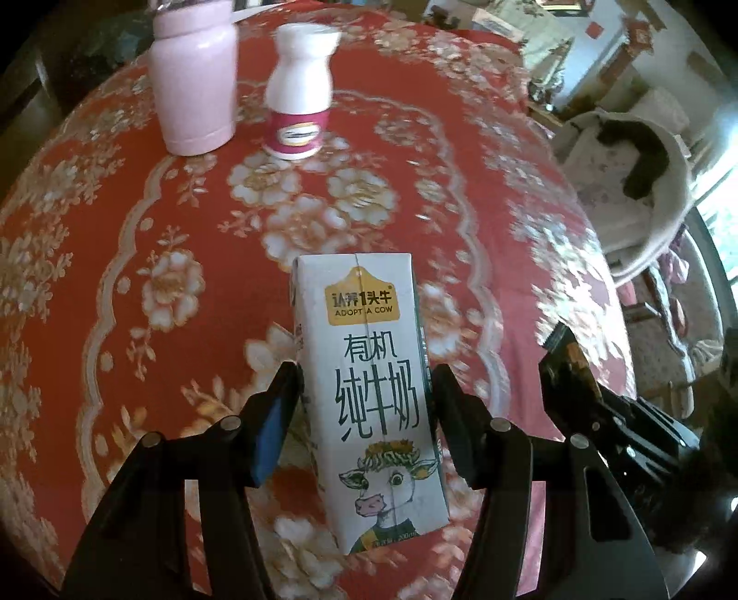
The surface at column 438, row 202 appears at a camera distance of 8.9 inches.
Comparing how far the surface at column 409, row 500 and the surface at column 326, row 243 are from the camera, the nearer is the surface at column 409, row 500.
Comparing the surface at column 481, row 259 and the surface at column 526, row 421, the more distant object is the surface at column 481, row 259.
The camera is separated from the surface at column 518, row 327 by 7.9 inches.
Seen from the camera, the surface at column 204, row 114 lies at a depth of 6.1 inches.
